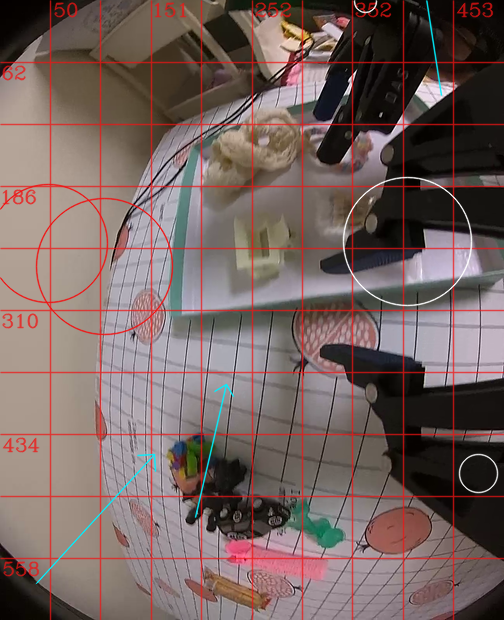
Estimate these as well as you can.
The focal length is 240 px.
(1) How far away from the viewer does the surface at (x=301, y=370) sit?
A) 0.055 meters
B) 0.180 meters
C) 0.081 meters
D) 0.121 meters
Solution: B
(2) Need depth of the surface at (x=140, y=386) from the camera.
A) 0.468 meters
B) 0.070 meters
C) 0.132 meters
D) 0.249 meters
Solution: D
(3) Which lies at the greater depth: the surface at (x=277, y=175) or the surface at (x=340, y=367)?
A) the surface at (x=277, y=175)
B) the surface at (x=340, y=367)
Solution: A
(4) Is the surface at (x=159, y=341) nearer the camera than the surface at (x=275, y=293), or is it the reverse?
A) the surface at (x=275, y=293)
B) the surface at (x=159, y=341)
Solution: A
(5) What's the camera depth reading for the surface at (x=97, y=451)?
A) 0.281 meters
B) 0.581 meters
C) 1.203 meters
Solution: A
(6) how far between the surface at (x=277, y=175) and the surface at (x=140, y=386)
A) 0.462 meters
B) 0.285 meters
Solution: B
